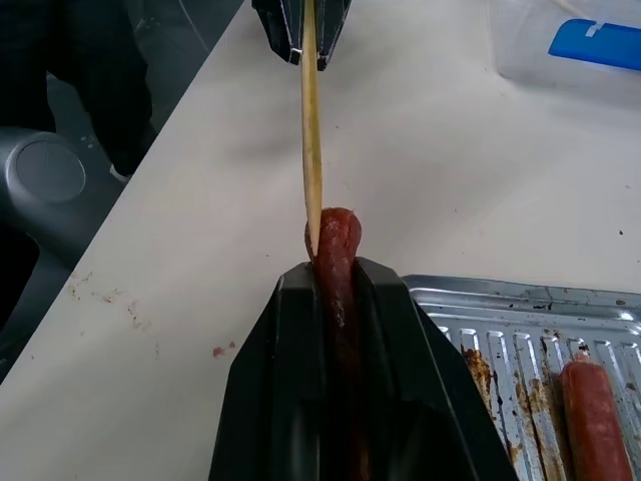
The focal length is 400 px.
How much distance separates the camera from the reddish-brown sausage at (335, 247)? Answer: The reddish-brown sausage at (335, 247) sits about 92 mm away.
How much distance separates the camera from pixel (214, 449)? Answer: Pixel (214, 449) sits about 55 mm away.
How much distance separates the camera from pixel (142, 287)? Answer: Pixel (142, 287) sits about 167 mm away.
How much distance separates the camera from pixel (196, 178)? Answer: Pixel (196, 178) sits about 202 mm away.
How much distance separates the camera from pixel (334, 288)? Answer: Pixel (334, 288) sits about 84 mm away.
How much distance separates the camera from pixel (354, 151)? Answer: Pixel (354, 151) sits about 223 mm away.
